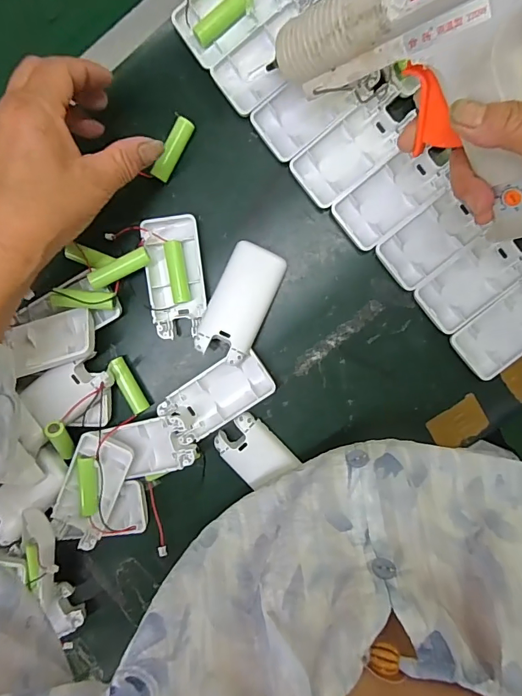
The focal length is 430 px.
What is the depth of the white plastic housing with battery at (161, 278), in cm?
35.1
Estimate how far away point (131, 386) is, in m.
0.361
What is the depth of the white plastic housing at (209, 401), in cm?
36.0
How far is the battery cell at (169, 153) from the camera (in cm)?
33.9
